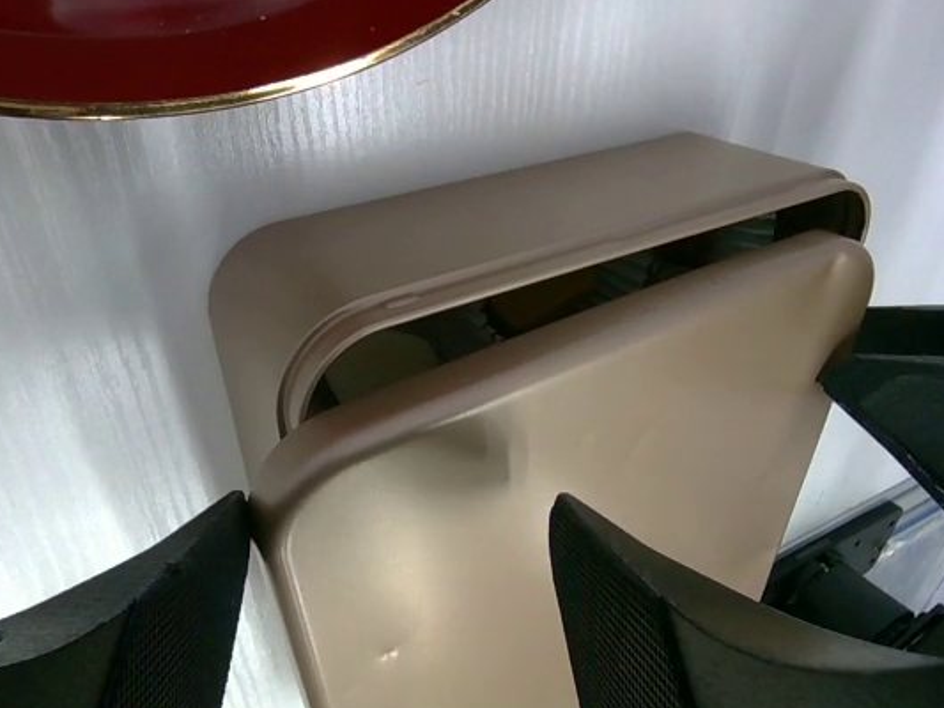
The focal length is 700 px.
sideways alignment to the box @ (x=431, y=261): right 0.7 cm
the box @ (x=431, y=261) distance from lens: 15.1 cm
